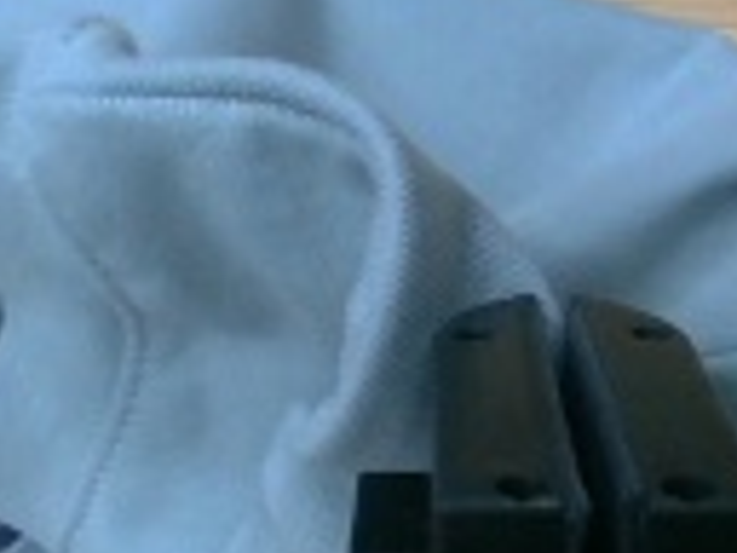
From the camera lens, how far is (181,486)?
0.602 ft

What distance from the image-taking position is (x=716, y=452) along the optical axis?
85 mm

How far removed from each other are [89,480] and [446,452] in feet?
0.373

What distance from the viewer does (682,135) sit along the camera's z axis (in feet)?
0.638

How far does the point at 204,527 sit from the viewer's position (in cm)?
18.2

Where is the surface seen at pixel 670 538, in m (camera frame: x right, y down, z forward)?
(0.019, 0.017, 0.077)

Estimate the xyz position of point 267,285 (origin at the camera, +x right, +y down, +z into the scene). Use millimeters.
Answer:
(-13, 1, 173)

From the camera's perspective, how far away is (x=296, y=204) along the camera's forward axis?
6.43 inches

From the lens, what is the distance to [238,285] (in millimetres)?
175

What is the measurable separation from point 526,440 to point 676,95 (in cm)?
12.6

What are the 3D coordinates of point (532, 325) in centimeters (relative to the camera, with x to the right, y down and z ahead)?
(1.6, 0.5, 12.2)

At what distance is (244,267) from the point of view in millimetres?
173

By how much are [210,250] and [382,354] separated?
44mm

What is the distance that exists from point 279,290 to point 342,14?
7.9cm

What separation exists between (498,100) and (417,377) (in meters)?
0.084

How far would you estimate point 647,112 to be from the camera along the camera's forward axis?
0.202 metres

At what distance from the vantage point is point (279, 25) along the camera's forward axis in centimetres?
23.2

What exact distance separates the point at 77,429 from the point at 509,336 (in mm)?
93
